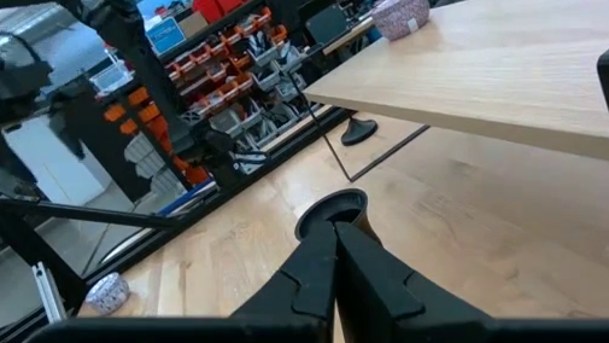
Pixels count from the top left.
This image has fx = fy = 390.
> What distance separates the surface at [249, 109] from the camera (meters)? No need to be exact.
~2.47 m
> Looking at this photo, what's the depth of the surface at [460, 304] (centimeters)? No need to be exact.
~6 cm
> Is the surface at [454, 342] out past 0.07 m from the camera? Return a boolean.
false
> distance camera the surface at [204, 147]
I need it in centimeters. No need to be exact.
~72 cm
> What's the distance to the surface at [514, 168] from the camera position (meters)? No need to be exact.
~0.40 m
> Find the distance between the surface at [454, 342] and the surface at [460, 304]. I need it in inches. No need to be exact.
~1 in
